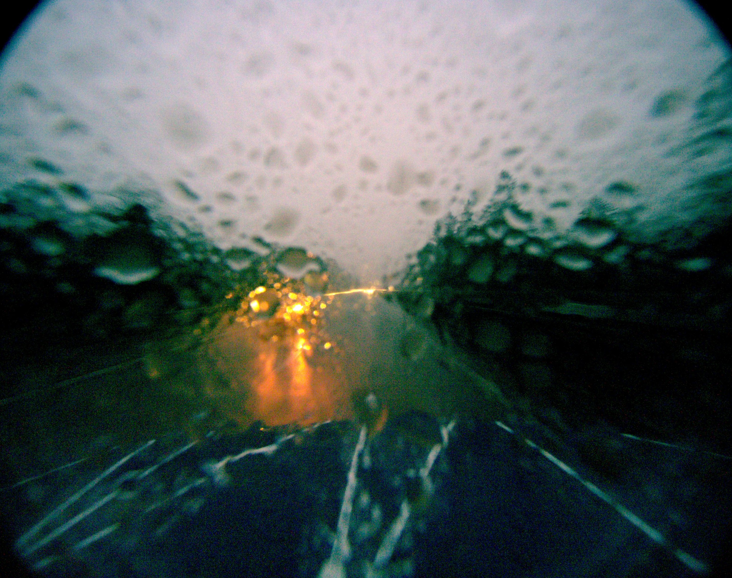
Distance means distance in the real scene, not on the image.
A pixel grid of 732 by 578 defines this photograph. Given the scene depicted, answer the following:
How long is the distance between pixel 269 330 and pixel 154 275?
3360 centimetres

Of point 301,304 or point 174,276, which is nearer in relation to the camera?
point 301,304

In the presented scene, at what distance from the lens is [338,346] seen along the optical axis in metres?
6.55

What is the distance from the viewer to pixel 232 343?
342 inches

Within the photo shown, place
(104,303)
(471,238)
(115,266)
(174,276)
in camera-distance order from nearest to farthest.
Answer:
(104,303), (115,266), (174,276), (471,238)

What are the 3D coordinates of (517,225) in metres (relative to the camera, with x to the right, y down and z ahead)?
(32.32, -14.42, 55.51)

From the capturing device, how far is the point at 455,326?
9.20 meters

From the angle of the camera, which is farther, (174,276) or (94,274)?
(174,276)

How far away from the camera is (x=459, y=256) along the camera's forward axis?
75.8 m

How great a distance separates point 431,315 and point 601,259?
30916mm

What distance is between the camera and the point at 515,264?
186 ft

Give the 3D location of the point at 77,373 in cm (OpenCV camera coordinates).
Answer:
(-657, 184, 583)

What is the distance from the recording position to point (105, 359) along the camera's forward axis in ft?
22.9

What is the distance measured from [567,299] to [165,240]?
47225mm

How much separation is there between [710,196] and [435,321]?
2926cm

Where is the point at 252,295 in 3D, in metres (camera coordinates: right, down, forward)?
(-34.59, 1.13, 77.66)

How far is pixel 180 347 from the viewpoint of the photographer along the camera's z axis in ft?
27.0

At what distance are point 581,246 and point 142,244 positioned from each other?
6458 centimetres

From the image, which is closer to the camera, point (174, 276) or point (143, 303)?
point (143, 303)

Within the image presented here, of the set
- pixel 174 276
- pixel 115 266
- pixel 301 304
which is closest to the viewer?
pixel 301 304

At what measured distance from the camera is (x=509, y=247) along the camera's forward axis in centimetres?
5411

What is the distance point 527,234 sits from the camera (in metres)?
56.3

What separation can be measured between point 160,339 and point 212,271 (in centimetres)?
4198
